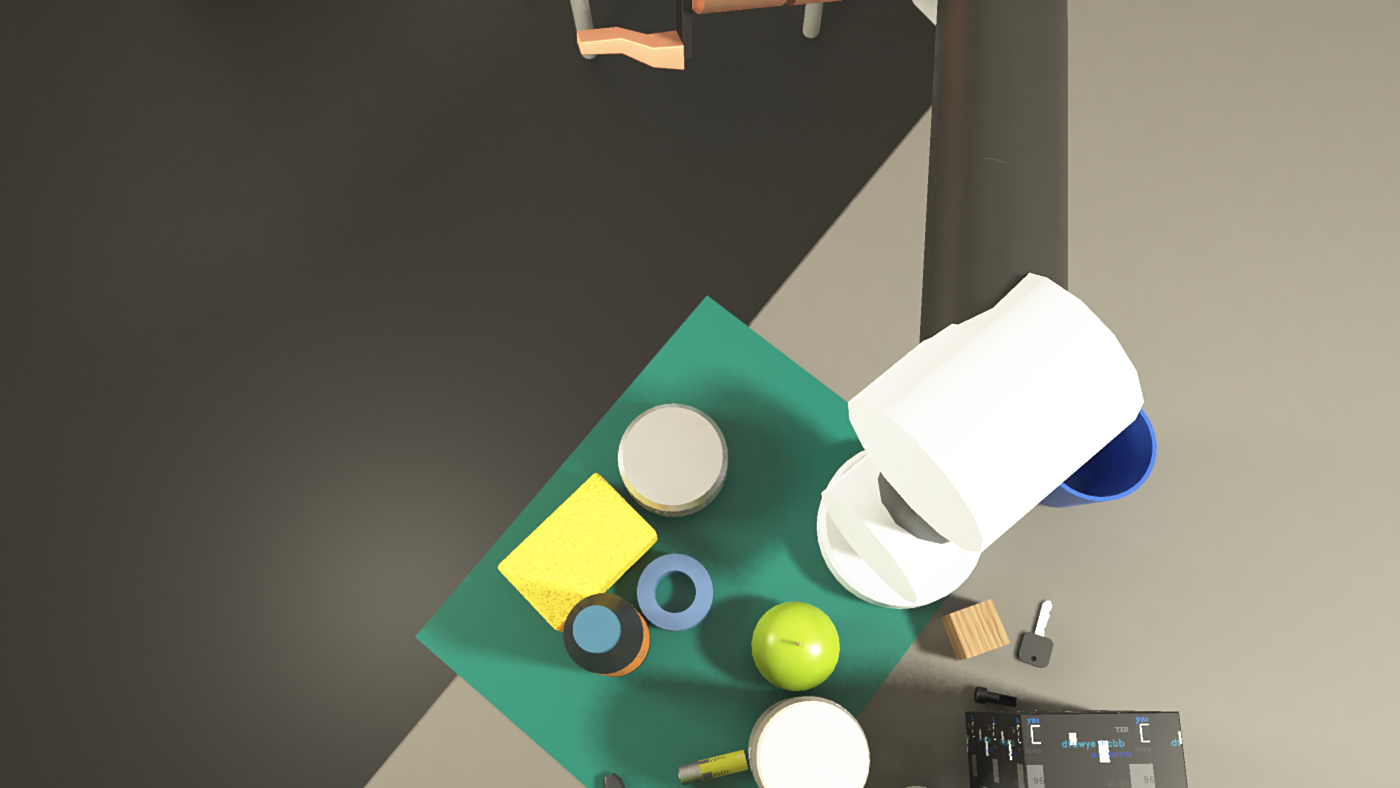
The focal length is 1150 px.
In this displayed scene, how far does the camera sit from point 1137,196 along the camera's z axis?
0.970 m

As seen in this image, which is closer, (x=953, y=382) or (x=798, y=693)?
(x=953, y=382)

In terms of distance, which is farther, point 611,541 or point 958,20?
point 611,541

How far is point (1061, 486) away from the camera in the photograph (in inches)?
31.58

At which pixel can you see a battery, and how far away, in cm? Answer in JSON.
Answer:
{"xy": [713, 767], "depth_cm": 84.2}

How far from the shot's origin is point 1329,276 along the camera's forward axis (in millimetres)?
949

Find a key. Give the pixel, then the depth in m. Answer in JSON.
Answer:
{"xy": [1037, 642], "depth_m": 0.872}

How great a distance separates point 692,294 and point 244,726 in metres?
0.934

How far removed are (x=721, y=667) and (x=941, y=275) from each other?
1.372 ft

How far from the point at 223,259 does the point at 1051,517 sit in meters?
1.465

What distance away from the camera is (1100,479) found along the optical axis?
2.895ft

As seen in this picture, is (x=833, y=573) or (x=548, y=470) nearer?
(x=833, y=573)

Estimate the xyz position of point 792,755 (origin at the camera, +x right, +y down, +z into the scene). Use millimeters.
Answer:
(60, 236, 747)

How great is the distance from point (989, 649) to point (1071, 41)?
537 mm

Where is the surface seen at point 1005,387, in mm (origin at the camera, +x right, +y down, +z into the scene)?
(138, -3, 518)

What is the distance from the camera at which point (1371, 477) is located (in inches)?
35.62

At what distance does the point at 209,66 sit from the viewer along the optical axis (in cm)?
196.2

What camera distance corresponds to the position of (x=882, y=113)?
1919mm

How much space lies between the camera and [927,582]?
732mm
